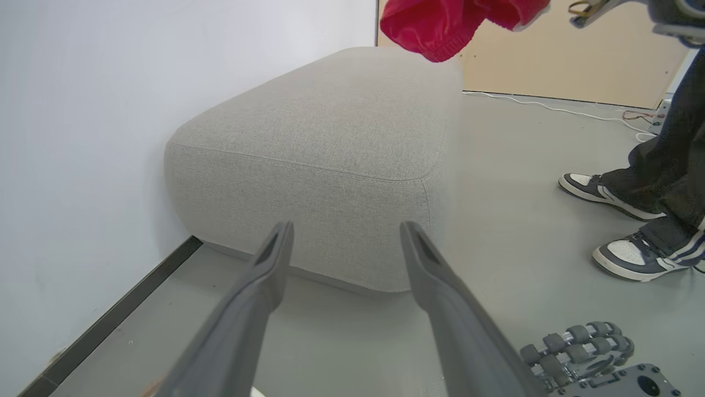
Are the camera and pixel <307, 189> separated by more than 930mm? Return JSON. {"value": false}
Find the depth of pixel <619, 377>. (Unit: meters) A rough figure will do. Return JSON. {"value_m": 0.30}
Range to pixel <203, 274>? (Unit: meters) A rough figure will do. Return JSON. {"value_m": 0.66}
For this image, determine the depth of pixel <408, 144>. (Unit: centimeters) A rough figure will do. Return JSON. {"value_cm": 42}
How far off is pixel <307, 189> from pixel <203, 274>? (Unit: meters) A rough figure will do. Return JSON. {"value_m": 0.44}
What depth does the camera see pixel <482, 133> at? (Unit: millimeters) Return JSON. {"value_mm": 1312}
